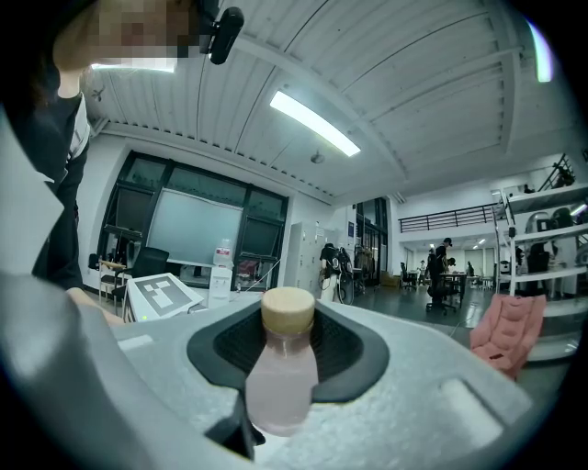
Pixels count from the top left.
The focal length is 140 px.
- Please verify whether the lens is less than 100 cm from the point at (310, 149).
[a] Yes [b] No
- b
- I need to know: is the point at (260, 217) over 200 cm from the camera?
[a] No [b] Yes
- b
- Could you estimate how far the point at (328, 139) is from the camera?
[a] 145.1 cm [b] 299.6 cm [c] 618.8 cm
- a
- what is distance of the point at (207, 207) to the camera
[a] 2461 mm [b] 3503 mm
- a
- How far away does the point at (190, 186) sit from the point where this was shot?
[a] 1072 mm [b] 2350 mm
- b
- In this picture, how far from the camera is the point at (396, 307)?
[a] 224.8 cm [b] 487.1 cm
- a
